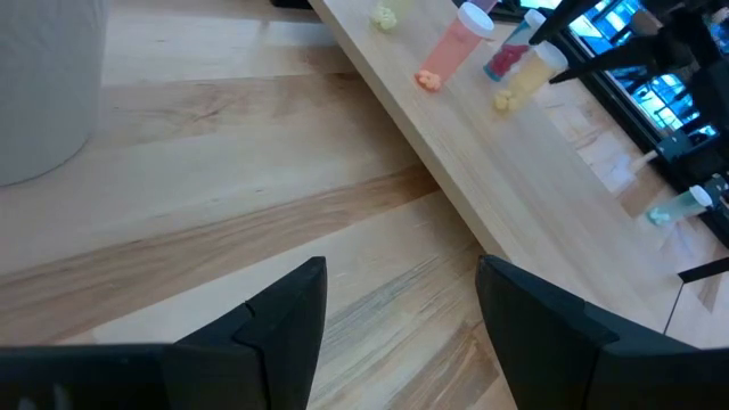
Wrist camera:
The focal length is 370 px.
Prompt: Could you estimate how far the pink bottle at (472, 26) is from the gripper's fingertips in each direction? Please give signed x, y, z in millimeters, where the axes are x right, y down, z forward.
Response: 60, -141, 137

